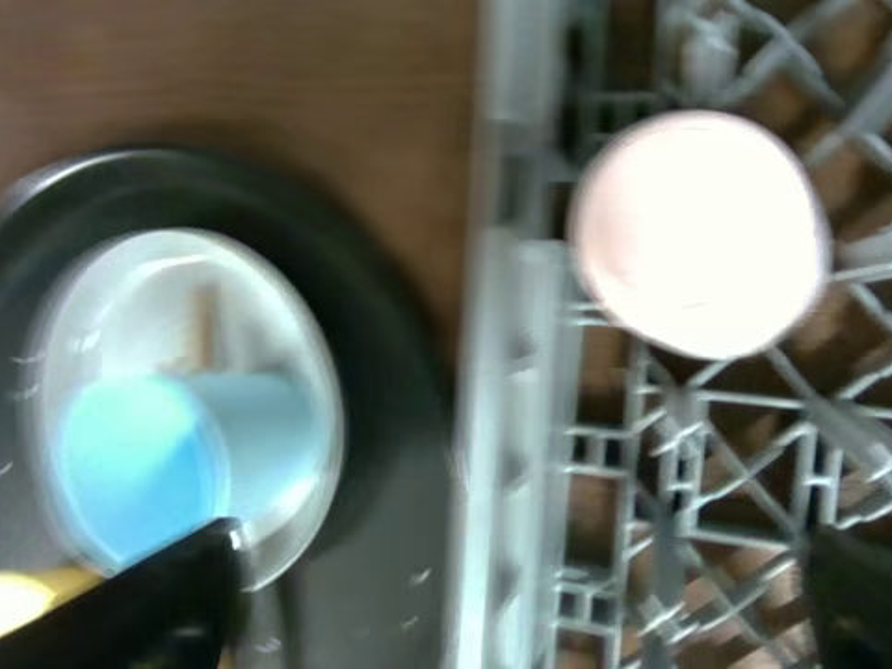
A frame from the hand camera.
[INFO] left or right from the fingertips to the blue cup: left
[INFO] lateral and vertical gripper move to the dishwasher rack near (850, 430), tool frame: right: 10 cm, down: 3 cm
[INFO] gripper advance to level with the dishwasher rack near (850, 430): 8 cm
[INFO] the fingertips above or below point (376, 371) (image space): below
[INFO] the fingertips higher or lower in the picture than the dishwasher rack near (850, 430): lower
